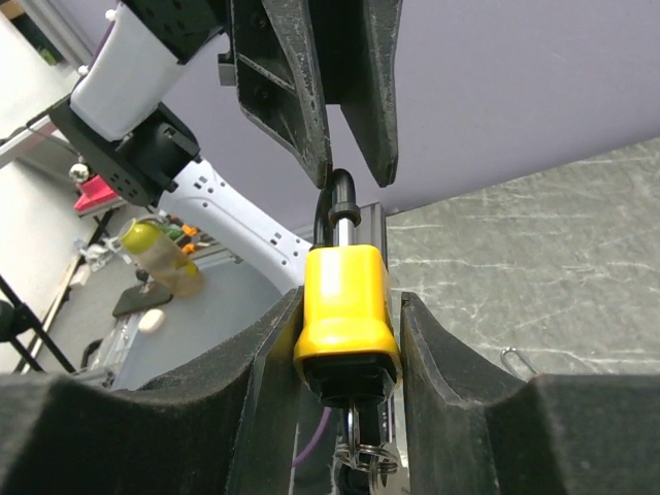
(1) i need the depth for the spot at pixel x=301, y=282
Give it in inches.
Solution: 21.1
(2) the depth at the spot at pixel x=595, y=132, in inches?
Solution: 27.8
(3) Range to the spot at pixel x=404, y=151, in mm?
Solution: 761
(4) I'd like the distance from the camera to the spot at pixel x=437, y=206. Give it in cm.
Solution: 78.0
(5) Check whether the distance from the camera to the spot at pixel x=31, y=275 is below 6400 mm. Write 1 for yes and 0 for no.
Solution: 1
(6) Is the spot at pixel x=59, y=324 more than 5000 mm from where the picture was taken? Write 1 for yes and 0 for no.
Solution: 0
